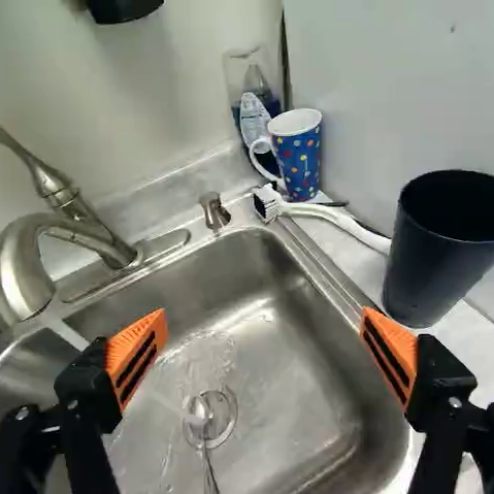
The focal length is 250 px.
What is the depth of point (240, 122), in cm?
45.1
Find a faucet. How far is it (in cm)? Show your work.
Position in the image: (216, 213)
Opposite edges: (204, 195), (222, 226)
Span in pixels = √((222 - 204)² + (226 - 195)²) = 36 px
Actual span ≈ 6.8 cm
Depth = focal length · actual span / span in pixels = 250 · 6.8 / 36 = 47.2 cm
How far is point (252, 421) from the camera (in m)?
0.46
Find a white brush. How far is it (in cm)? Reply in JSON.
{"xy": [270, 205], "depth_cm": 44.1}
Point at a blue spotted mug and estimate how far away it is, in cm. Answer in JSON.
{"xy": [294, 131], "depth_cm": 37.5}
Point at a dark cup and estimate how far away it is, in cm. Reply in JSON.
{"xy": [461, 219], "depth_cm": 23.3}
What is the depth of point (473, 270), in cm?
19.4
